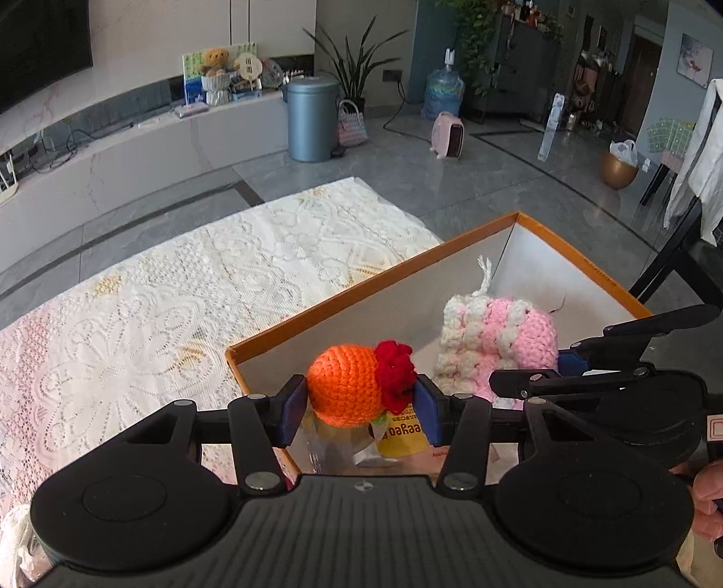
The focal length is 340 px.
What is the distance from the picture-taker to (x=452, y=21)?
5.799 feet

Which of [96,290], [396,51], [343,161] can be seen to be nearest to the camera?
[96,290]

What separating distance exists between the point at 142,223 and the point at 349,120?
113.4 cm

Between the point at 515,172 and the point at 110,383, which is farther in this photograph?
the point at 515,172

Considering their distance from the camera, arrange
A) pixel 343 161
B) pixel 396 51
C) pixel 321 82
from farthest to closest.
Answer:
pixel 396 51 → pixel 343 161 → pixel 321 82

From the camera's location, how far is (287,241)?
0.416 m

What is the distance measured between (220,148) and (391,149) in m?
0.902

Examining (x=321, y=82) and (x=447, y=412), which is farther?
(x=321, y=82)

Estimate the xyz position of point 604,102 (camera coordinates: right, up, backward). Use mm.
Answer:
(3527, 2923, -3328)

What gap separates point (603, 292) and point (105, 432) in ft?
1.572

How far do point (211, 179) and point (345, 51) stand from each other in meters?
1.114

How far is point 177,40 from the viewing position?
41.55 inches

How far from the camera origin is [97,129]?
109.8 cm

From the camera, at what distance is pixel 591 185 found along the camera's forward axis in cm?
179.9

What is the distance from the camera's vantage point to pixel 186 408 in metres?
0.085

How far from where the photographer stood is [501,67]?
6.429 ft

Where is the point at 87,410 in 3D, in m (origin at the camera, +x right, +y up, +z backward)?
(-0.266, -0.104, -0.231)

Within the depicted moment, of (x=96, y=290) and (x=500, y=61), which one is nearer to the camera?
(x=96, y=290)

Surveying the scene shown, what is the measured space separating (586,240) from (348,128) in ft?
4.284

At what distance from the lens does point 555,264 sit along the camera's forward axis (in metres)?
0.299

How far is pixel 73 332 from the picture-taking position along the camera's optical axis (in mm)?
288

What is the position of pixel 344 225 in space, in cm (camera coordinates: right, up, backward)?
(-2.6, 10.3, -44.7)

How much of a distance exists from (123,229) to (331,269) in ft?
4.113
